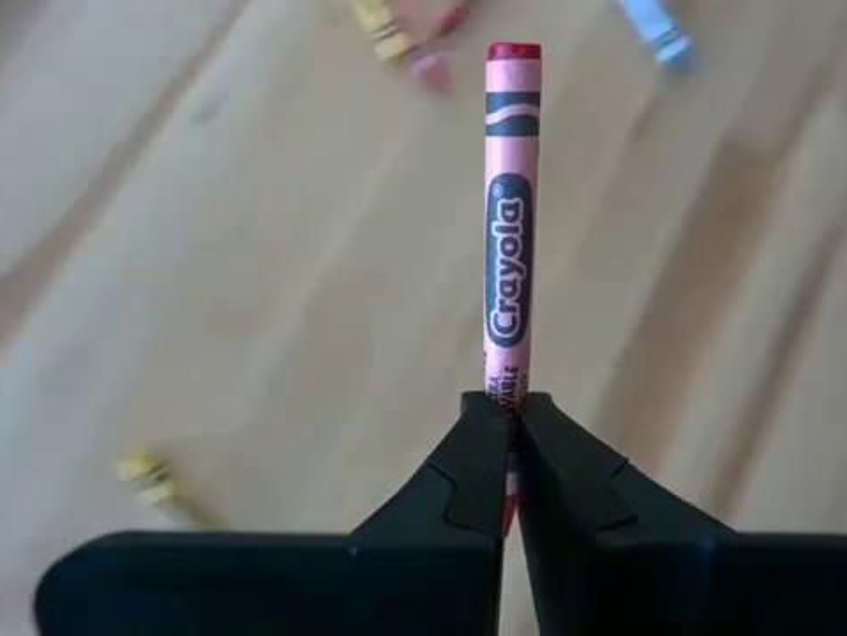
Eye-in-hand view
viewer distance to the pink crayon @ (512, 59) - 83 mm.
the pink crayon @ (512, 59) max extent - 58 mm.
